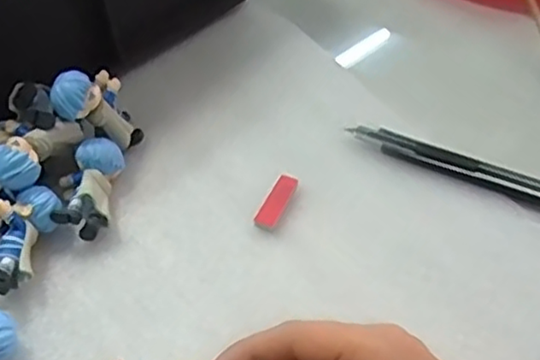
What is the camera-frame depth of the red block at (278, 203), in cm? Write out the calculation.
Edge pixels: (291, 175), (261, 229)
True span parallel to the image plane ≈ 3.5 cm
Apparent span = √((291 − 261)² + (229 − 175)²) = 62 px
Focal length ≈ 670 px
Depth = focal length × true span / apparent span = 670 × 3.5 / 62 = 37.8 cm
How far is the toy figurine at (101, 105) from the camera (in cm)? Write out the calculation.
Edge pixels: (55, 78), (142, 138)
True span parallel to the image plane ≈ 6.4 cm
Apparent span = √((142 − 55)² + (138 − 78)²) = 106 px
Depth = focal length × true span / apparent span = 670 × 6.4 / 106 = 40.5 cm
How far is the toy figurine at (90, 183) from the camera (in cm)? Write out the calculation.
Edge pixels: (106, 137), (79, 237)
True span parallel to the image plane ≈ 6.1 cm
Apparent span = √((106 − 79)² + (237 − 137)²) = 104 px
Depth = focal length × true span / apparent span = 670 × 6.1 / 104 = 39.3 cm
